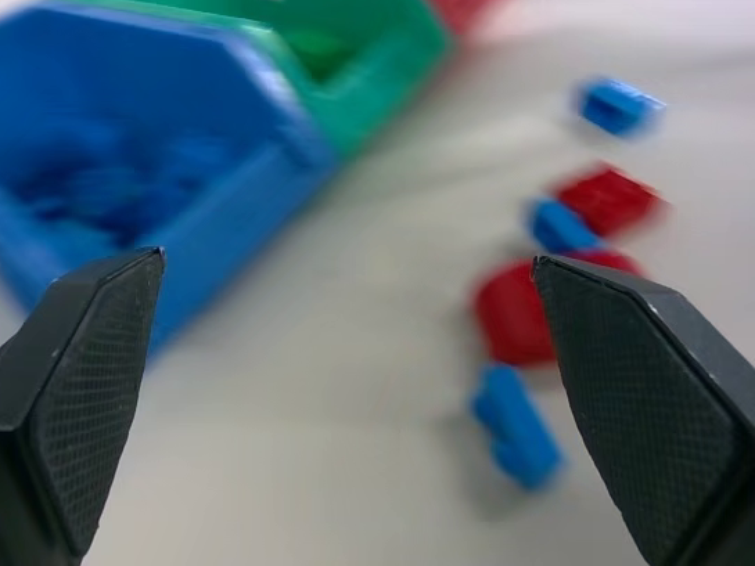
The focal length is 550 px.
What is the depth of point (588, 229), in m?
0.214
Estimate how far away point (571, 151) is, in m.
0.260
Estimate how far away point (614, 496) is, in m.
0.075
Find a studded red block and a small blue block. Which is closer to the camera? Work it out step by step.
Studded red block: pixel (611, 202), depth ≈ 22.1 cm
Small blue block: pixel (614, 105), depth ≈ 26.7 cm
Comparison: 22.1 < 26.7
Closer to the camera: studded red block
